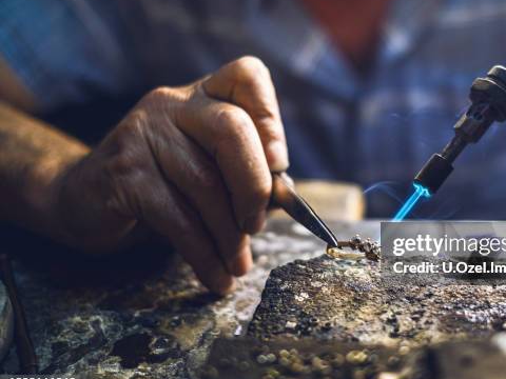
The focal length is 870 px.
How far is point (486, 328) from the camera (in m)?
0.362
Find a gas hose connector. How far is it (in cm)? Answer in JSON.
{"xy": [498, 92], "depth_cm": 36.6}
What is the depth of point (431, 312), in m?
0.378
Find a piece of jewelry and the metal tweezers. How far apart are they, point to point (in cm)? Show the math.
Piece of jewelry: pixel (355, 250), depth ≈ 43.1 cm
Metal tweezers: pixel (299, 210), depth ≈ 43.4 cm
Difference across the image ≈ 3.4 cm
Depth difference = 43.4 − 43.1 = 0.3 cm
Total distance = √(difference across the image² + depth difference²) = √(3.4² + 0.3²) = 3.4 cm
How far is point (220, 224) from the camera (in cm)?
45.9
